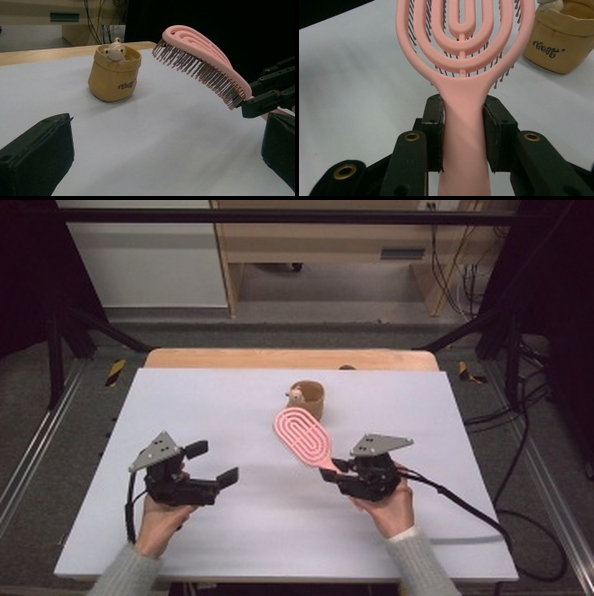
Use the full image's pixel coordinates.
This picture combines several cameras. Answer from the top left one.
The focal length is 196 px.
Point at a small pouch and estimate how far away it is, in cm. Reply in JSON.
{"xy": [114, 76], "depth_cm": 30.9}
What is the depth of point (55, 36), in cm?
201.4
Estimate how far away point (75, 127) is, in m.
0.273
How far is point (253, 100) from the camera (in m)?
0.225
